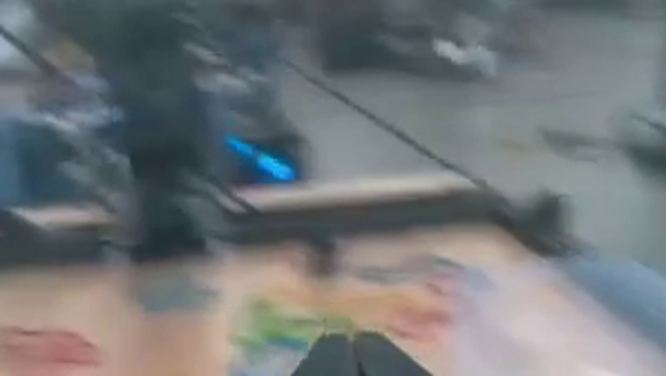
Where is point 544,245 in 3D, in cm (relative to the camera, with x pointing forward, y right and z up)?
(76.3, 21.4, -6.0)

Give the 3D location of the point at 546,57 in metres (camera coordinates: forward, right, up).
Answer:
(4.385, 1.212, 0.740)

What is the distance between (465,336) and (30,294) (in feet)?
1.31

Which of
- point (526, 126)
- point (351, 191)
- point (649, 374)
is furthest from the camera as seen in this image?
point (526, 126)

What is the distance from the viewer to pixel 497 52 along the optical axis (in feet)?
14.34

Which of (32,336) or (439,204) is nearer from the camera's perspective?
(32,336)

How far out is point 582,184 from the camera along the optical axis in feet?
12.53

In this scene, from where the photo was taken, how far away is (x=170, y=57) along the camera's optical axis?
583mm

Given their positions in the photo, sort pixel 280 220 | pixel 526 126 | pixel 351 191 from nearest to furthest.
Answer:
1. pixel 280 220
2. pixel 351 191
3. pixel 526 126

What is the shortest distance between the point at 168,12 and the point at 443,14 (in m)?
3.86

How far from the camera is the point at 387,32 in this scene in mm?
4243

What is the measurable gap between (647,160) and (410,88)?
131.2cm

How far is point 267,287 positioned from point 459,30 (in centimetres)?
384.6

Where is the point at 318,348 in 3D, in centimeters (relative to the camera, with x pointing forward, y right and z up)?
(9.8, -0.2, -2.2)

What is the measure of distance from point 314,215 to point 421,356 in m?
0.28

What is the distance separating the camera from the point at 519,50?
4.37 m

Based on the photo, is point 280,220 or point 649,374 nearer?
point 649,374

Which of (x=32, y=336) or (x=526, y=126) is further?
(x=526, y=126)

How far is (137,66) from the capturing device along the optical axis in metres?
0.58

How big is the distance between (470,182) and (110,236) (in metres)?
0.43

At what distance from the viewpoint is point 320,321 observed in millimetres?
603

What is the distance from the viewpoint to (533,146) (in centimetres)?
438.6

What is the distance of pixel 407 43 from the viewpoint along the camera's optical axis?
4.28 m
